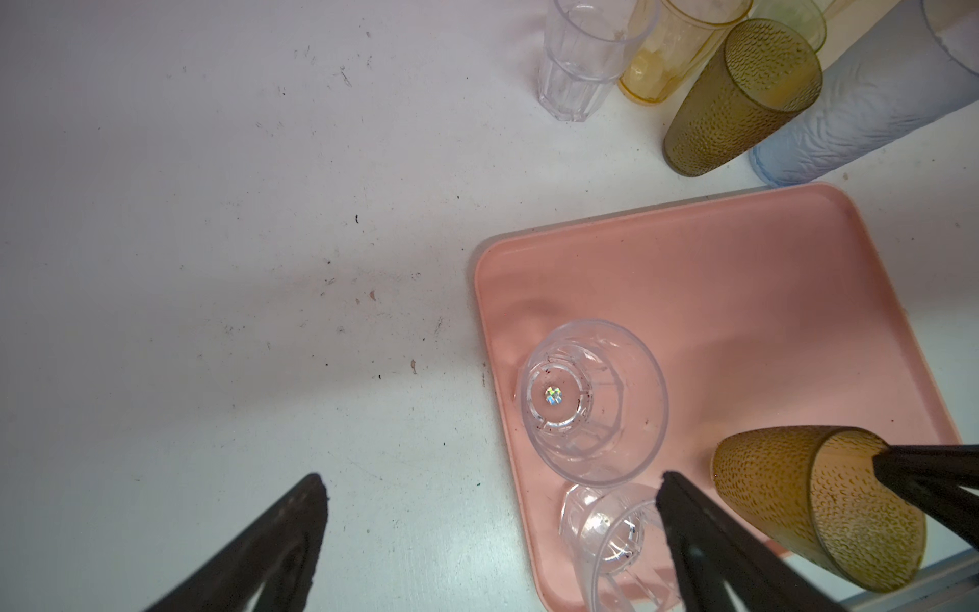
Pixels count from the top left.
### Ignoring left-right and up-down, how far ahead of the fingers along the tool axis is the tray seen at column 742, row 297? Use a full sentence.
The fingertips would draw level with the tray seen at column 742, row 297 after a forward move of 21 centimeters.

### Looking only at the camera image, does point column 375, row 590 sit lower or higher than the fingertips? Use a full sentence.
Point column 375, row 590 is lower in the camera image.

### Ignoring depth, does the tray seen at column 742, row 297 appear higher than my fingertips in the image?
Yes.

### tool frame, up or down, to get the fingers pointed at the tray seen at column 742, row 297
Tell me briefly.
The gripper should go down.

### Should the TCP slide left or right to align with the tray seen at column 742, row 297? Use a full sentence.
Relative to the gripper, the tray seen at column 742, row 297 is on the right.

